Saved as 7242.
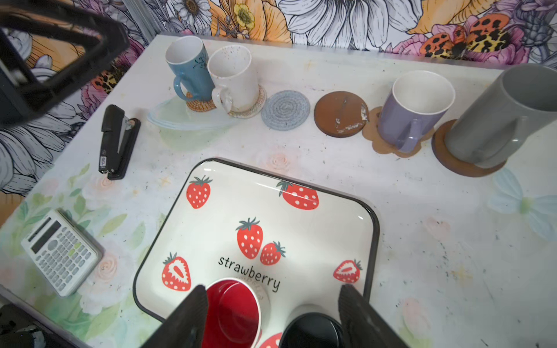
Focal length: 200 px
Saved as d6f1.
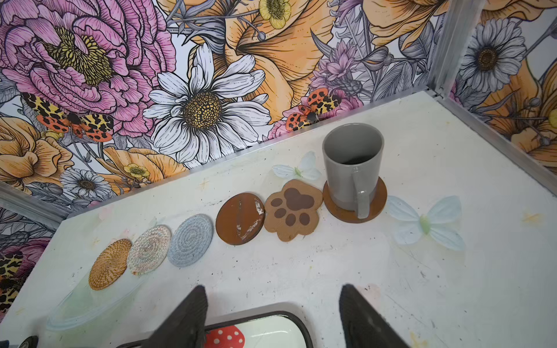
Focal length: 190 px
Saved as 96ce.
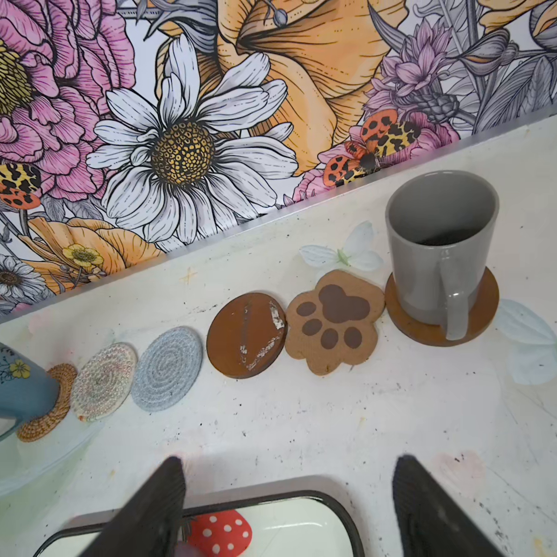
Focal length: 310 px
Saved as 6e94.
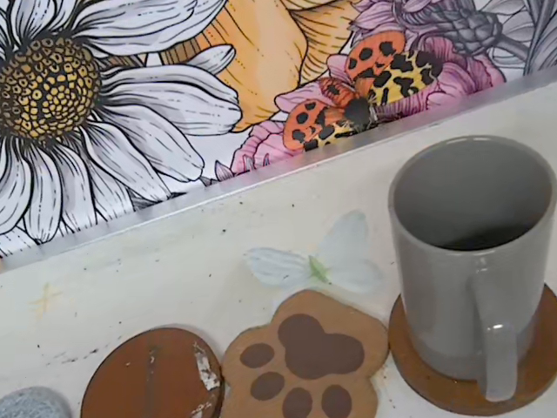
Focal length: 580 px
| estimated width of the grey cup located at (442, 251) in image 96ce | 0.08 m. |
